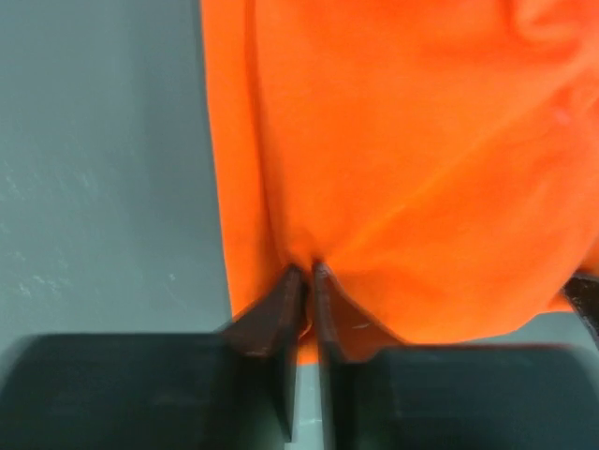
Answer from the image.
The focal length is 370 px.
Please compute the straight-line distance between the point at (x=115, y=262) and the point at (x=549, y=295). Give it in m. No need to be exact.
approx 0.21m
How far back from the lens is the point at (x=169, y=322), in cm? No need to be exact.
The depth is 15cm.
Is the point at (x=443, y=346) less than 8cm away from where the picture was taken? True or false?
True.
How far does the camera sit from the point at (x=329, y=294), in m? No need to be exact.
Looks like 0.11m.
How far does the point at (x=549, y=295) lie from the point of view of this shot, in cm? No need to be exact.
It's roughly 19cm from the lens.
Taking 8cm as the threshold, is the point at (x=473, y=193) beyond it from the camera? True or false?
True.
